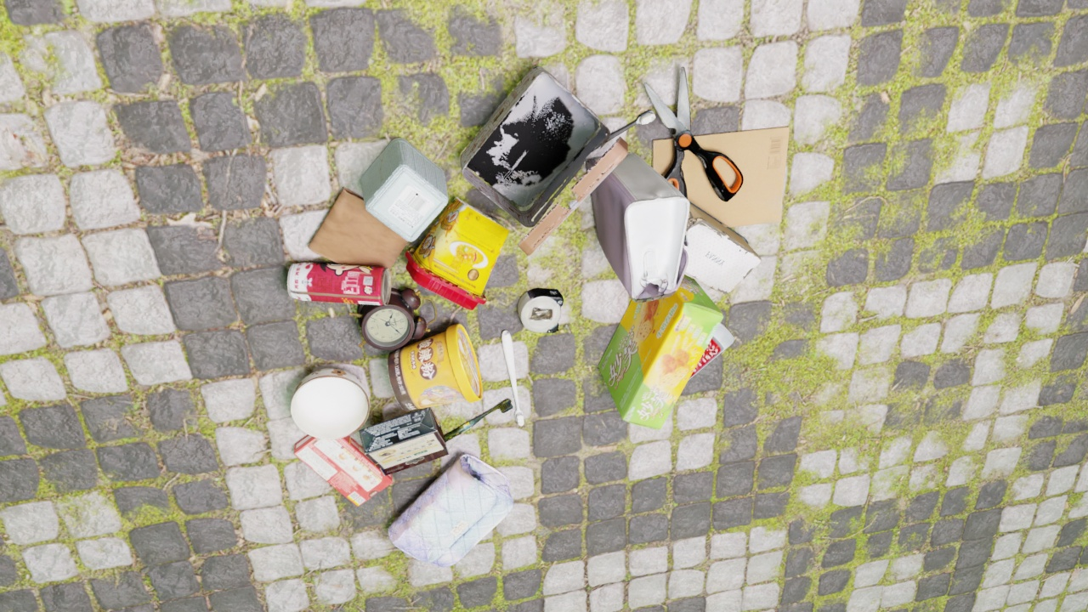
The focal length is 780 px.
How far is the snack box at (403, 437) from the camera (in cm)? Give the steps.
Endpoints: (365, 452), (440, 426)
Physical span ≈ 12.4 cm
Span in pixels = √((440 - 365)² + (452 - 426)²) = 79 px
Depth = focal length × physical span / span in pixels = 780 × 12.4 / 79 = 122.4 cm
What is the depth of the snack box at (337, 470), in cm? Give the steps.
Endpoints: (306, 435), (376, 493)
Physical span ≈ 14.6 cm
Span in pixels = √((376 - 306)² + (493 - 435)²) = 91 px
Depth = focal length × physical span / span in pixels = 780 × 14.6 / 91 = 125.1 cm
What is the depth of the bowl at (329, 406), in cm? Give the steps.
Endpoints: (290, 401), (370, 401)
Physical span ≈ 11.9 cm
Span in pixels = 370 - 290 = 80 px
Depth = focal length × physical span / span in pixels = 780 × 11.9 / 80 = 116.0 cm
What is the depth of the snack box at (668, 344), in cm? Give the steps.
Endpoints: (692, 280), (619, 415)
Physical span ≈ 23.3 cm
Span in pixels = √((692 - 619)² + (415 - 280)²) = 153 px
Depth = focal length × physical span / span in pixels = 780 × 23.3 / 153 = 118.8 cm
